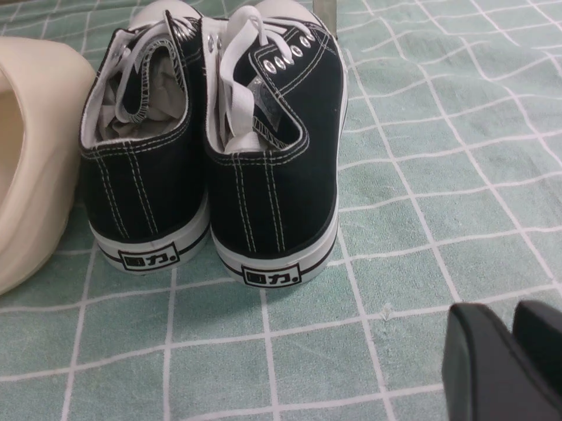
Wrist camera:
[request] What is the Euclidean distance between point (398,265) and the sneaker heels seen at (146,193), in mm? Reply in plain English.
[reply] They're about 120 mm apart.
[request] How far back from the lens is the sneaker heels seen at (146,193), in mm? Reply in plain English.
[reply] About 221 mm from the camera.
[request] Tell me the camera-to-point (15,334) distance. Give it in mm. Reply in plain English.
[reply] It's 249 mm away.
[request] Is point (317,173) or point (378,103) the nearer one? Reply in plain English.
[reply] Point (317,173).
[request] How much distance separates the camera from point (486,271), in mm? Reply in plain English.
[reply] Somewhere near 243 mm.
